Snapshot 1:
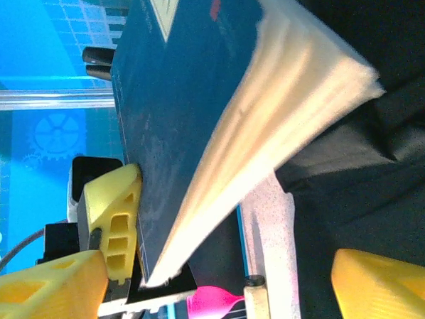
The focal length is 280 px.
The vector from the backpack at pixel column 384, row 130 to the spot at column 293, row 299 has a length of 405 millimeters.
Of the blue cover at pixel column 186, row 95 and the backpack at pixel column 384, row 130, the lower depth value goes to the blue cover.
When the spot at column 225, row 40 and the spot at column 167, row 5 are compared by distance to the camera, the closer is the spot at column 225, row 40.
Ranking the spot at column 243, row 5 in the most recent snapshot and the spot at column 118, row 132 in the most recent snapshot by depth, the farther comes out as the spot at column 118, row 132 in the most recent snapshot.
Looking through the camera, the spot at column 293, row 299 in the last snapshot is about 486 millimeters away.
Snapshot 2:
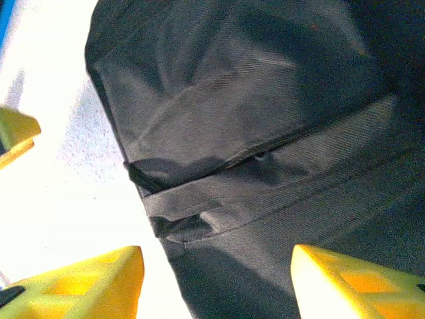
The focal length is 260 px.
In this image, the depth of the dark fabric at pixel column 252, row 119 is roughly 161 millimeters.
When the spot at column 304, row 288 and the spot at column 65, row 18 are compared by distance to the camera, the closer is the spot at column 304, row 288.
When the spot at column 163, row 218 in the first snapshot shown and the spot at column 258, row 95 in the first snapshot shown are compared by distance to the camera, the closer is the spot at column 258, row 95 in the first snapshot shown.
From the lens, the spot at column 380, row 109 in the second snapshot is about 130 millimeters away.
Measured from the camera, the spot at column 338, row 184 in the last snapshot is 164 millimeters away.
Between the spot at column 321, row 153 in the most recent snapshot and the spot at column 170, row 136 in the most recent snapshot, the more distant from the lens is the spot at column 170, row 136 in the most recent snapshot.
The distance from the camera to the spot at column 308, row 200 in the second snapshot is 173 millimeters.
